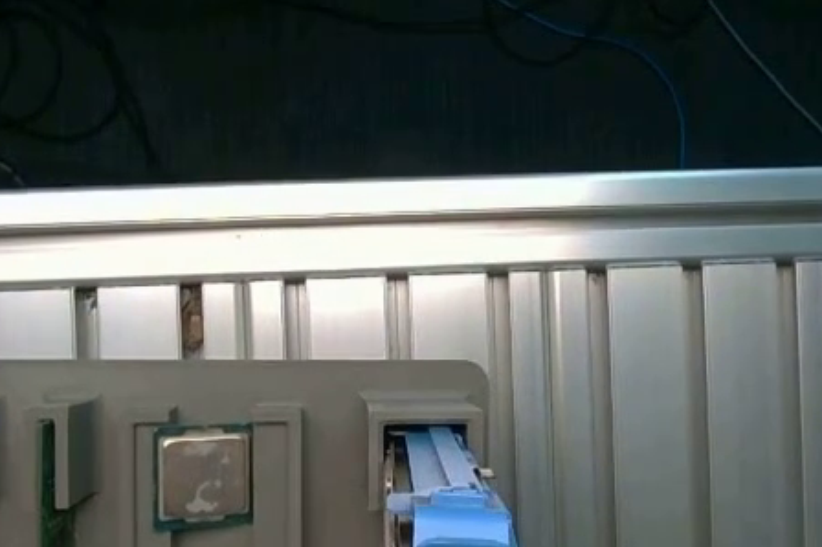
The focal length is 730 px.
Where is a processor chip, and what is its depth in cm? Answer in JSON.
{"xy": [202, 463], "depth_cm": 26.5}
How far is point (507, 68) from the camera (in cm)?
111.7
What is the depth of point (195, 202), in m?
0.281
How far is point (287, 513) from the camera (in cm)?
26.9
